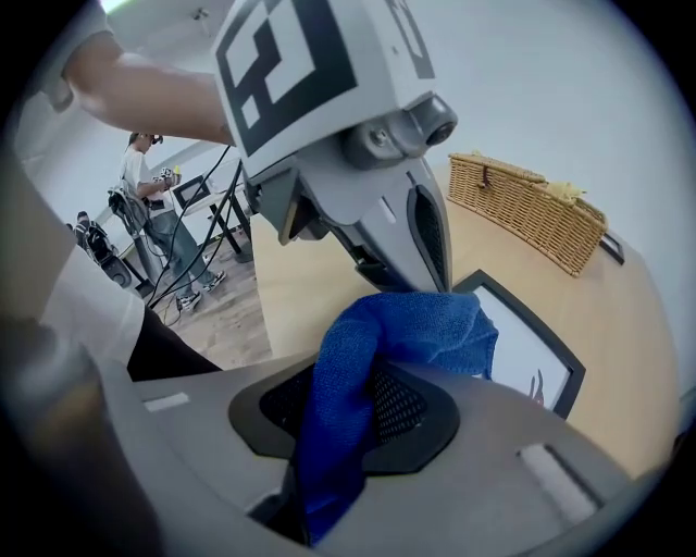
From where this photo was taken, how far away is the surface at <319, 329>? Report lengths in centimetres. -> 15
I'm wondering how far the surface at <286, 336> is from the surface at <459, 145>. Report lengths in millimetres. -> 1091
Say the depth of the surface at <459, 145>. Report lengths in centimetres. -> 64
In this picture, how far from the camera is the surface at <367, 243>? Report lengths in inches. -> 3
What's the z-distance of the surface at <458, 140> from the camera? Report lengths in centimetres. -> 63
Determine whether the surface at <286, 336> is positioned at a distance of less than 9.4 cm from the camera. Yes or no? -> No.
